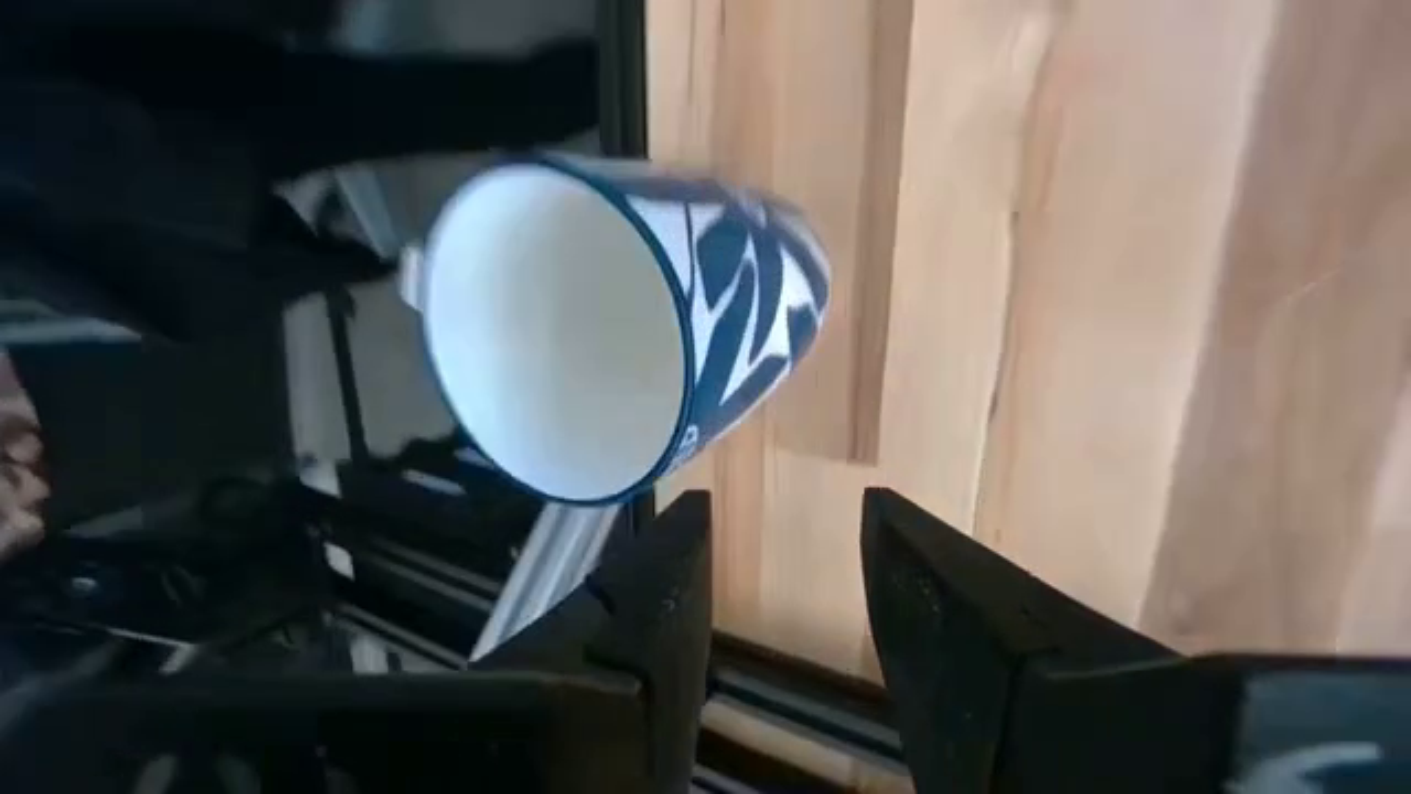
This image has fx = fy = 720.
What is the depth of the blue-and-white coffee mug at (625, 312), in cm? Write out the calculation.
Actual span ≈ 7.8 cm
Endpoints: (514, 159), (716, 437)
Span in the image = √((716 - 514)² + (437 - 159)²) = 344 px
Depth = focal length × actual span / span in the image = 720 × 7.8 / 344 = 16.3 cm
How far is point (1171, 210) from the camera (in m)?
0.19
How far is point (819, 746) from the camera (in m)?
0.28
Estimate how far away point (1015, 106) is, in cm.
20.0
